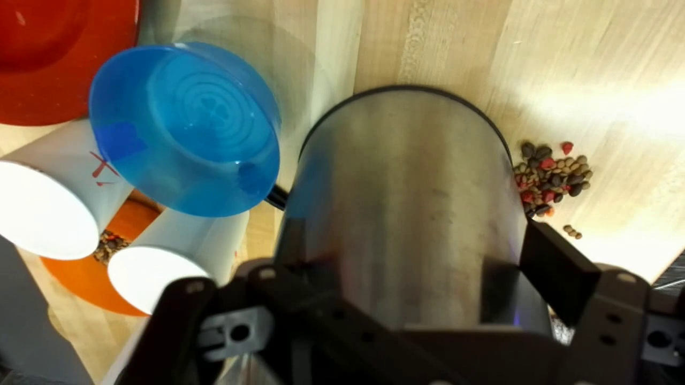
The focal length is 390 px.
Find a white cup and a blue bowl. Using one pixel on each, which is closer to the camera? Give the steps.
White cup: at (65, 191), depth ≈ 22.8 cm
Blue bowl: at (184, 108), depth ≈ 27.9 cm
Depths: 22.8 < 27.9
Answer: white cup
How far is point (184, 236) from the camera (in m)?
0.260
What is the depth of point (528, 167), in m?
0.265
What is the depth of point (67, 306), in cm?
48.3
